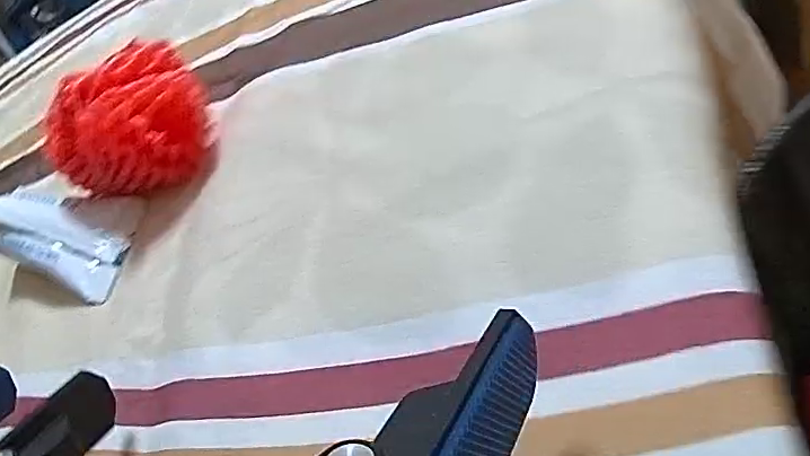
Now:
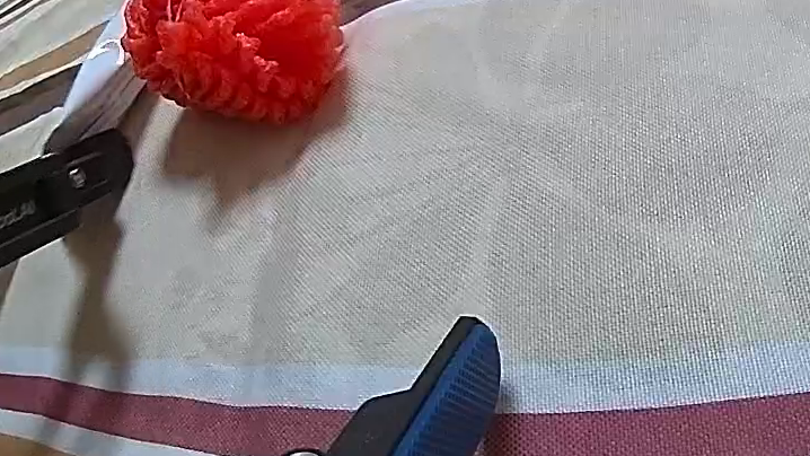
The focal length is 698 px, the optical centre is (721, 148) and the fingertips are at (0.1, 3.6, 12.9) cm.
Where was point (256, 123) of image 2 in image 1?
[156, 184]
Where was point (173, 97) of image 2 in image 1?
[91, 175]
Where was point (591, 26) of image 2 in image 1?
[400, 75]
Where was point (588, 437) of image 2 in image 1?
[375, 377]
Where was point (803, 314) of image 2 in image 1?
[518, 276]
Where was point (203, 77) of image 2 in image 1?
[111, 155]
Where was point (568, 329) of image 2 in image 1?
[361, 303]
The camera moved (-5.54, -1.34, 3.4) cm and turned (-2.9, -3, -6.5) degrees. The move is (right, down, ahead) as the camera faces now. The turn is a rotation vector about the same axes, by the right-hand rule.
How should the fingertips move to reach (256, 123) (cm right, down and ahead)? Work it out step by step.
Same point in image 1: (156, 184)
Lens distortion: too large to triangulate
Depth by eye ≈ 16.8 cm
Right of the camera ≈ -13.4 cm
Down from the camera ≈ -0.7 cm
From the fingertips = (right, down, depth) − fingertips = (-13.4, -0.7, 16.8) − (0.1, 3.6, 12.9) = (-13.5, -4.3, 3.9) cm
Between the fingers? no
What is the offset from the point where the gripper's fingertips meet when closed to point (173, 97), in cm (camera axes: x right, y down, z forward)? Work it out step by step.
Same point in image 1: (91, 175)
Lens distortion: too large to triangulate
Depth by eye ≈ 14.7 cm
Right of the camera ≈ -15.1 cm
Down from the camera ≈ -1.4 cm
From the fingertips = (right, down, depth) − fingertips = (-15.1, -1.4, 14.7) − (0.1, 3.6, 12.9) = (-15.2, -5.0, 1.8) cm
Between the fingers? no
